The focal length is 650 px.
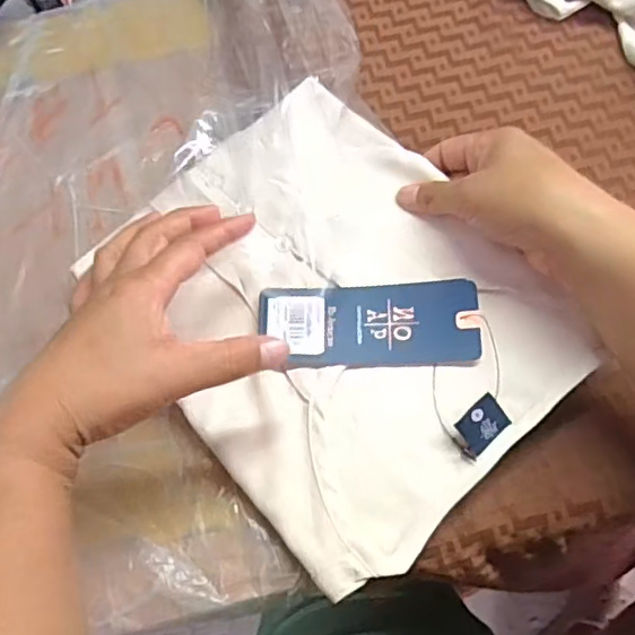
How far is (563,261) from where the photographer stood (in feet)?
1.046

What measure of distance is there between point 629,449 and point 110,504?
0.955ft

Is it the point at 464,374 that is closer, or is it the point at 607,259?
the point at 607,259

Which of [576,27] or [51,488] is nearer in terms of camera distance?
[51,488]

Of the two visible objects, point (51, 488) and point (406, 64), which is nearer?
point (51, 488)

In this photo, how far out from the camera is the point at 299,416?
354 mm

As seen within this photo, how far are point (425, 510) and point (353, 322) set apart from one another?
0.353 feet

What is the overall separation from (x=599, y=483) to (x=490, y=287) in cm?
12.1

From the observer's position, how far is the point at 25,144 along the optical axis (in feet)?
1.591

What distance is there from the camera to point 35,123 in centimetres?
49.3

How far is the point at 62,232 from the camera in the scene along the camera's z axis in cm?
45.4

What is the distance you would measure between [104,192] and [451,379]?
0.280 meters

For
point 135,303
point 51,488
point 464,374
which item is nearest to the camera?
point 51,488

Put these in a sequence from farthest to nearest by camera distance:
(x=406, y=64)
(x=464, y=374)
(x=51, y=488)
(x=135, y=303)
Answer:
(x=406, y=64) > (x=464, y=374) > (x=135, y=303) > (x=51, y=488)

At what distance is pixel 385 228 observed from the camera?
0.387 metres

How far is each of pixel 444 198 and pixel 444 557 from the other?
0.194 metres

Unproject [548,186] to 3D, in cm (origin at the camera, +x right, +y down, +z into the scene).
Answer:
(11.2, -6.3, 31.6)

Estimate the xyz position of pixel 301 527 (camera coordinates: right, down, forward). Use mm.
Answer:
(-8, 107, 331)

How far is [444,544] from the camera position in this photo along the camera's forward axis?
1.116ft

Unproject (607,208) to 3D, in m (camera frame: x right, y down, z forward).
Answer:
(0.137, -0.051, 0.307)

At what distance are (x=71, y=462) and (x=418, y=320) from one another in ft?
0.634

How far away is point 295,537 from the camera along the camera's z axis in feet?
1.076

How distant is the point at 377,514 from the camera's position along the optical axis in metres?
0.332
